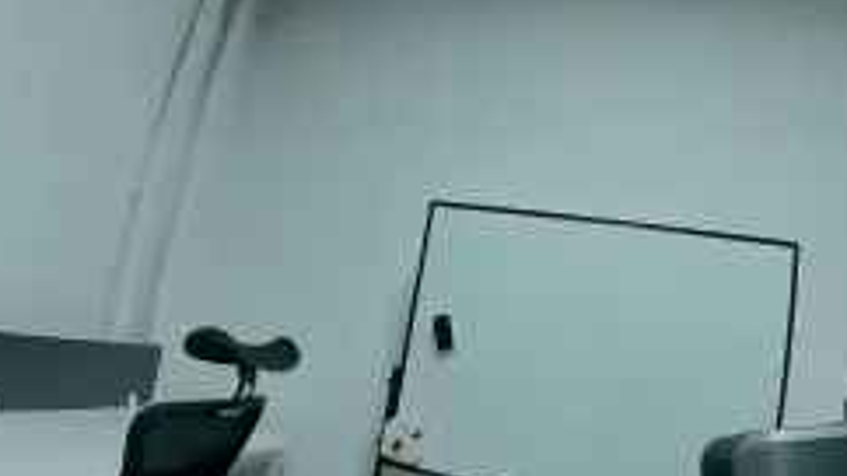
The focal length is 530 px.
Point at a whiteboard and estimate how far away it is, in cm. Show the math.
Pixel: (610, 351)
Edges: (406, 341), (781, 388)
Span in the image = √((781 - 406)² + (388 - 341)²) = 378 px
Physical span ≈ 118.7 cm
Depth = focal length · physical span / span in the image = 530 · 118.7 / 378 = 166.4 cm
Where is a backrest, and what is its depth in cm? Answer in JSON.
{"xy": [183, 449], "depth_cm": 125.9}
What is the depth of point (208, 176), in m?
2.259
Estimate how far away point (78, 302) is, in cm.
171.2
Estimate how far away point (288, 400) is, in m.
2.026
